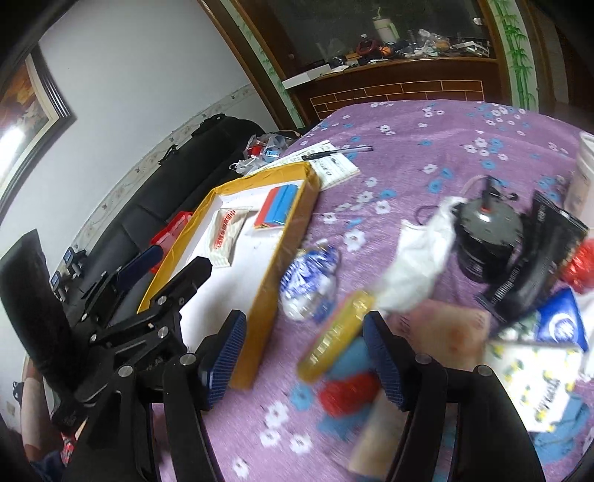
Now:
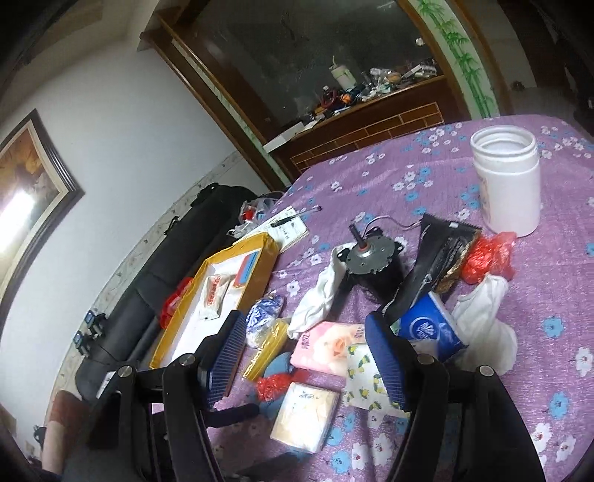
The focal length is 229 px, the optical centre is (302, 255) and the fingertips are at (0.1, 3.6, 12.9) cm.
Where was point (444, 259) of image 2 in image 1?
[564, 250]
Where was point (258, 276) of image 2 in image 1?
[297, 216]
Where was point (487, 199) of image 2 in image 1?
[584, 199]
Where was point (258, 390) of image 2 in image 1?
[321, 393]
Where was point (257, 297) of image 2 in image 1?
[295, 245]
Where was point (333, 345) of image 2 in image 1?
[448, 336]
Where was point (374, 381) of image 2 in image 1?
[523, 393]
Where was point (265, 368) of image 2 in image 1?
[335, 362]
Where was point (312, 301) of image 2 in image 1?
[418, 267]
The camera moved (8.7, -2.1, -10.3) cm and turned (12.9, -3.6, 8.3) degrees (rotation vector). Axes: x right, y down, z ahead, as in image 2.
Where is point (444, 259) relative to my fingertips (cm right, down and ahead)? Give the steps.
In image 1: (564, 250)
Lens distortion: too large to triangulate
Estimated depth ≈ 18.3 cm
Right of the camera ≈ 13.2 cm
Down from the camera ≈ 0.4 cm
Offset = (right, down, depth) - fingertips = (13.2, 0.4, 18.3) - (0.1, 3.6, 12.9) = (13.1, -3.2, 5.4) cm
Between the fingers? no
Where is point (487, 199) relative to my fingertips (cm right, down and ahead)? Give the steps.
In image 1: (584, 199)
Lens distortion: too large to triangulate
Estimated depth ≈ 18.4 cm
Right of the camera ≈ 20.3 cm
Down from the camera ≈ -6.2 cm
Offset = (right, down, depth) - fingertips = (20.3, -6.2, 18.4) - (0.1, 3.6, 12.9) = (20.2, -9.8, 5.5) cm
Between the fingers? no
